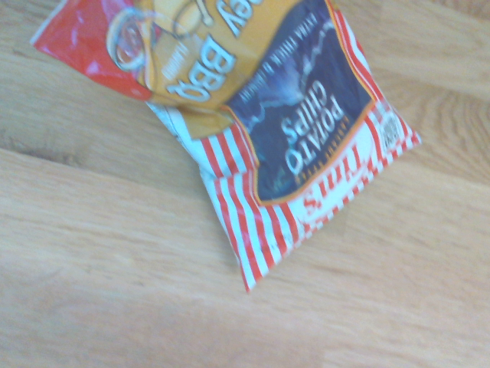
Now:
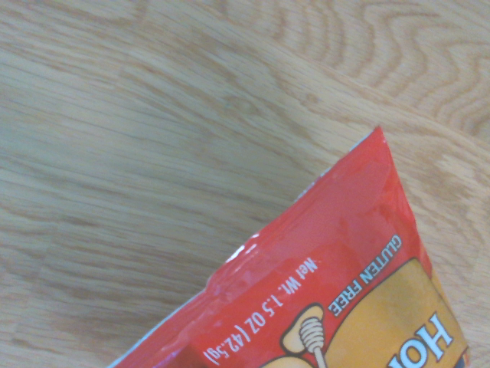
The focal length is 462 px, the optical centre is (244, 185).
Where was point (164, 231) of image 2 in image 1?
out of view
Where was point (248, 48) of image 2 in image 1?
out of view
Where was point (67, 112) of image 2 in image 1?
out of view
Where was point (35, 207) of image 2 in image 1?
out of view
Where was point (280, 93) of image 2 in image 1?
out of view
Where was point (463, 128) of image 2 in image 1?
out of view
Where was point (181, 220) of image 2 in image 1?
out of view
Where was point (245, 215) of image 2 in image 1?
out of view
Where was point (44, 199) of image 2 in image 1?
out of view
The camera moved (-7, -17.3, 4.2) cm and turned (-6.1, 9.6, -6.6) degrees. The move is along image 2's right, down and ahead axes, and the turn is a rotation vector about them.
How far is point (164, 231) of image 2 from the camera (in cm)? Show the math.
Same point in image 1: out of view, so can't triangulate
Depth by eye ~ 19.7 cm
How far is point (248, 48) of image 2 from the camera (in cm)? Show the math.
Same point in image 1: out of view, so can't triangulate
Depth by eye ~ 21.2 cm
